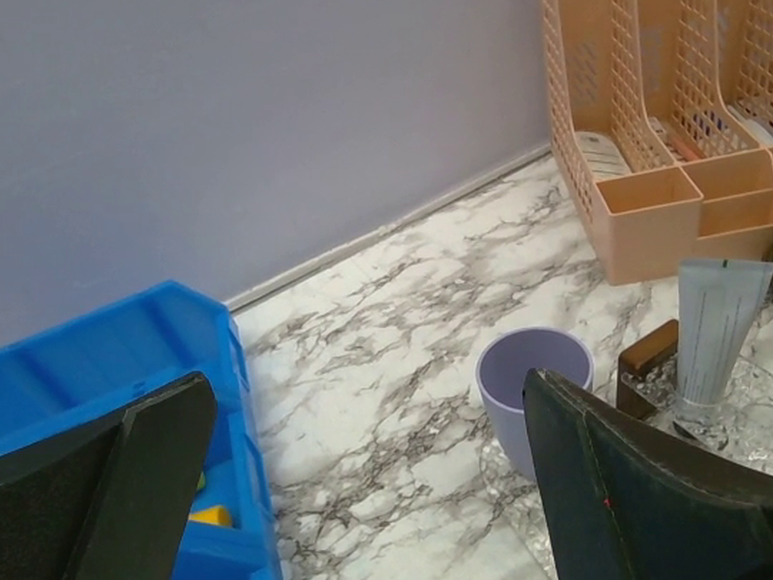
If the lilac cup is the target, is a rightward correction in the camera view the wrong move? No.
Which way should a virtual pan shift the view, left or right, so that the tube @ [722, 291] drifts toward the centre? Right.
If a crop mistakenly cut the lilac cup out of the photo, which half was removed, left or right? Right.
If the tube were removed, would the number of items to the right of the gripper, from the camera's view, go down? Yes.
